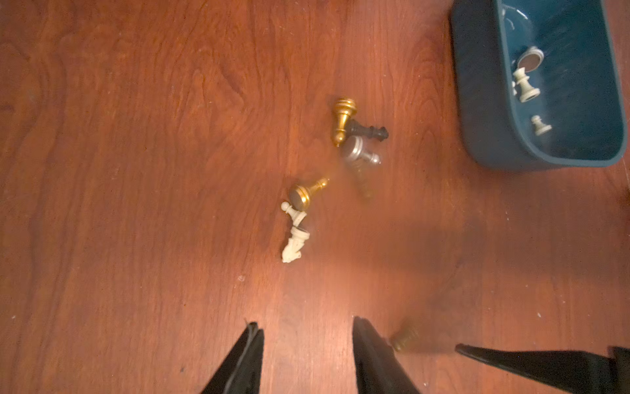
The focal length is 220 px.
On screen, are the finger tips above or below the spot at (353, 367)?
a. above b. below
a
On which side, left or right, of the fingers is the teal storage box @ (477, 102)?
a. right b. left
a
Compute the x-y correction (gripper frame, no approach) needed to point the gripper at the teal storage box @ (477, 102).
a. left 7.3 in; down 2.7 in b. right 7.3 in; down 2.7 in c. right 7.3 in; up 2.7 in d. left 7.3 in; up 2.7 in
c
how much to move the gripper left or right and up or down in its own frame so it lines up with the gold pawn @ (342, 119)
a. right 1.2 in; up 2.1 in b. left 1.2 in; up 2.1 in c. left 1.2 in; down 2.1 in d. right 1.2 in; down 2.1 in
a
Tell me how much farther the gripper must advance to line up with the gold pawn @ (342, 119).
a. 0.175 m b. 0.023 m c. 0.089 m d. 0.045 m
a
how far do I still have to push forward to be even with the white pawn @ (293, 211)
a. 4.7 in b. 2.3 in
a
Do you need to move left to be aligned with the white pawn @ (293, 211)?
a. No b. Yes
b
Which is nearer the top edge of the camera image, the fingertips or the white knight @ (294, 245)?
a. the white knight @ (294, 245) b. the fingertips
a
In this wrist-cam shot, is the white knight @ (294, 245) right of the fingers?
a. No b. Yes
a
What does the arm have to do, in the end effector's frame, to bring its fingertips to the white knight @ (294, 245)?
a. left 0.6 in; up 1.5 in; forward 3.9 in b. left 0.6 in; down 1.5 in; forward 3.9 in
b
